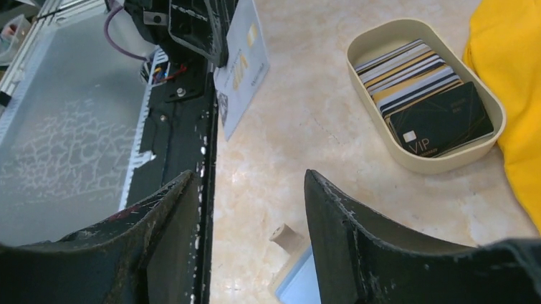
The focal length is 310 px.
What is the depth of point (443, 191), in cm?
30.2
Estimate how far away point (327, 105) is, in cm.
40.0
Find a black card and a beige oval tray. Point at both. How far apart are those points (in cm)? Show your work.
Black card: pixel (445, 121), depth ≈ 30.2 cm
Beige oval tray: pixel (377, 41), depth ≈ 38.9 cm
Offset in the image plane ≈ 10.9 cm
Depth offset = 38.9 - 30.2 = 8.7 cm
Total distance = √(offset in the image plane² + depth offset²) = √(10.9² + 8.7²) = 13.9 cm
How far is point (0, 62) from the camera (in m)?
2.430
